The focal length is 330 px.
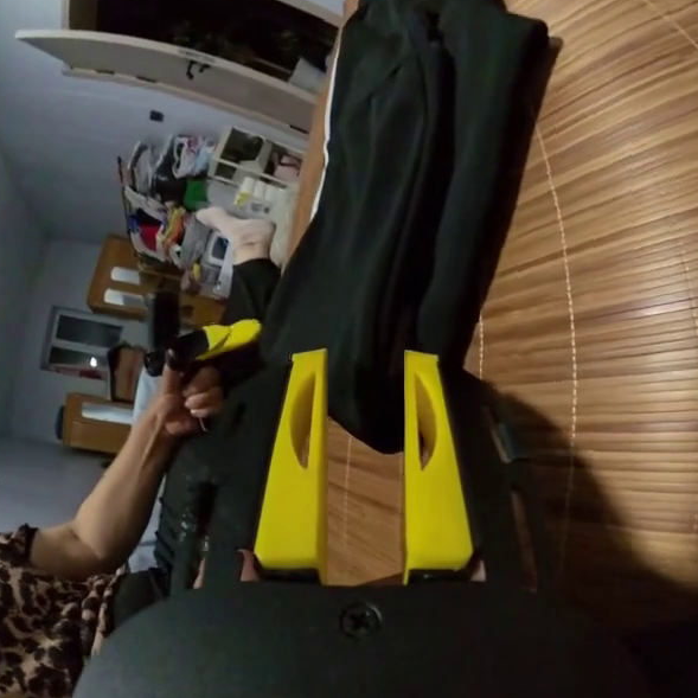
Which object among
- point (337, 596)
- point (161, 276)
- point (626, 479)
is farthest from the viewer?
point (161, 276)

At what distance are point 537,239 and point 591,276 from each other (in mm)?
40

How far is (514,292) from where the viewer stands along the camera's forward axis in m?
0.167

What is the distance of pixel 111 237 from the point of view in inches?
152.31

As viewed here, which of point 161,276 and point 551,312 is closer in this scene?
point 551,312

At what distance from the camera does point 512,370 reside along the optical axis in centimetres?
16.0

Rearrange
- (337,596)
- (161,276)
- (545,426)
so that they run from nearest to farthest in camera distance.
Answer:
(337,596) → (545,426) → (161,276)

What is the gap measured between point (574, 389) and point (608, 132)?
140mm

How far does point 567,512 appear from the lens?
0.385 feet

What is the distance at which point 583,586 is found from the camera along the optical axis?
0.324 ft

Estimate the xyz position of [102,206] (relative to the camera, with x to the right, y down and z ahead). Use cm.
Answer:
(-298.8, -174.3, 323.1)

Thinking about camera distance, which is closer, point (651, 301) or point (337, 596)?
point (337, 596)

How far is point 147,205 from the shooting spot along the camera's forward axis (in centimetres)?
240.7

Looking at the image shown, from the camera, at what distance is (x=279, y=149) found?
2292 mm

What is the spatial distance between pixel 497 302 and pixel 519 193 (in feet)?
0.230

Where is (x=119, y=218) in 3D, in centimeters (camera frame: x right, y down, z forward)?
(-290.1, -166.2, 349.3)

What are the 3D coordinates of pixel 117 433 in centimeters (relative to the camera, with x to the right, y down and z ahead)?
(-286.9, 98.1, 348.4)

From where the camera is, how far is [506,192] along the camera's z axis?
182 millimetres

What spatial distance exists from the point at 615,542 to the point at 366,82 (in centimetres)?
43.1

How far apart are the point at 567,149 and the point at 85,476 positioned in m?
4.050

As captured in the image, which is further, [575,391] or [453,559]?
[575,391]

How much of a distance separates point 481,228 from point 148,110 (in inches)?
117.20

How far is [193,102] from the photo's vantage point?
1.900 m
